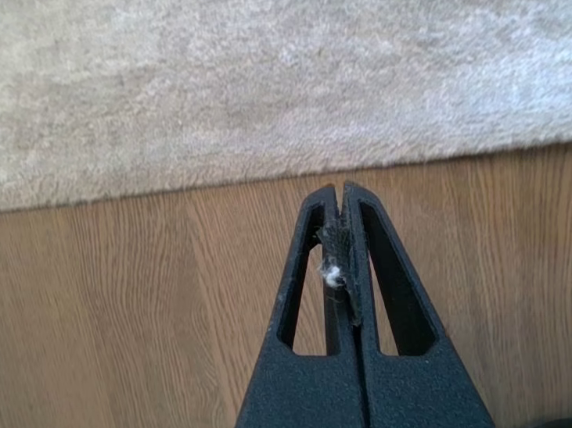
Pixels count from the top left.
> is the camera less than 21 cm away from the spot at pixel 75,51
no
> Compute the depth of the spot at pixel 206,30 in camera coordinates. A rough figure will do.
~47 cm
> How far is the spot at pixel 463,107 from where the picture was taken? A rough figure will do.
~46 cm
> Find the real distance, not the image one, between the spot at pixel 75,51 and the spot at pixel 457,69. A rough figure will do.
~36 cm
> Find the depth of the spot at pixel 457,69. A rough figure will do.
~46 cm
